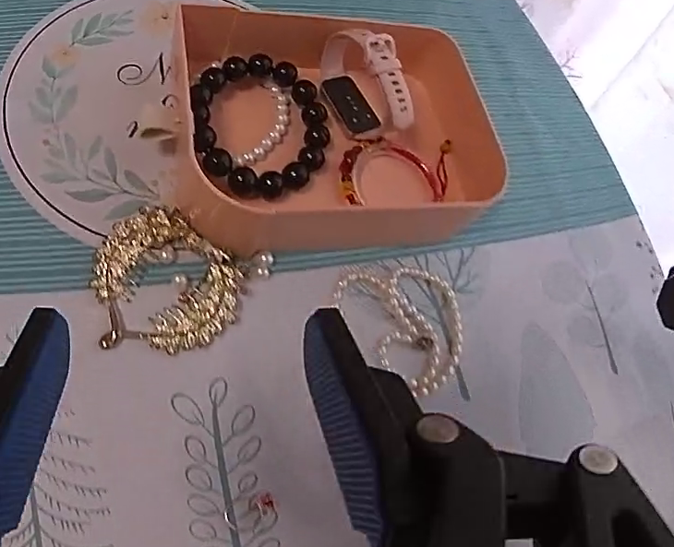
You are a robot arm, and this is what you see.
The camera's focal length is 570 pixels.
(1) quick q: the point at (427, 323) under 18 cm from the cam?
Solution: no
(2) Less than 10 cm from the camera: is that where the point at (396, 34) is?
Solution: no
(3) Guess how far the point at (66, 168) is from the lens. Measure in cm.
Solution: 26.7
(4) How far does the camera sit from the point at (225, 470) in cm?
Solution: 24.2
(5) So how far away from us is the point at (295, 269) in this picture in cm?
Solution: 29.1
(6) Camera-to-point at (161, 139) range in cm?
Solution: 29.2
